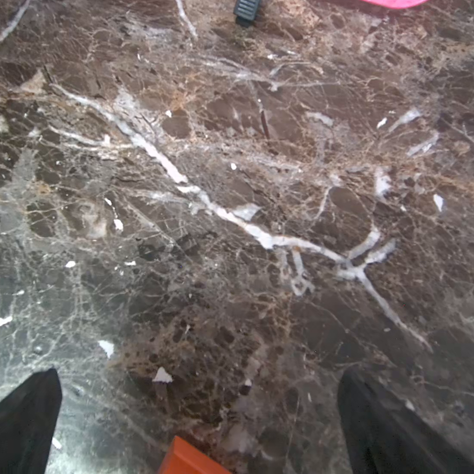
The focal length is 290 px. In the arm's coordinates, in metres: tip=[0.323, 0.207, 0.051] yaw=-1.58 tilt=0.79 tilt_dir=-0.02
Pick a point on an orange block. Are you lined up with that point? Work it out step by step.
Orange block: at (188, 459)
Going straight down, the gripper lands at: (195, 369)
Offset right in the image ≈ -0.003 m
Offset up in the image ≈ -0.029 m
Image right, in the arm's axes = (cos(yaw), sin(yaw)) = (cos(-1.58), sin(-1.58)) = (-0.009, -1.000)
Image up, in the arm's axes = (-sin(yaw), cos(yaw)) = (1.000, -0.009)
Move = offset right · image right + offset up · image up = -0.003 · (-0.009, -1.000) + (-0.029) · (1.000, -0.009) = (-0.029, 0.003) m
Goal = tip + move = (0.323, 0.207) + (-0.029, 0.003) = (0.294, 0.210) m
Length of the move = √((-0.029)² + 0.003²) = 0.029 m
Lined up (within 0.02 m)? 0.029 ≥ 0.02, so no
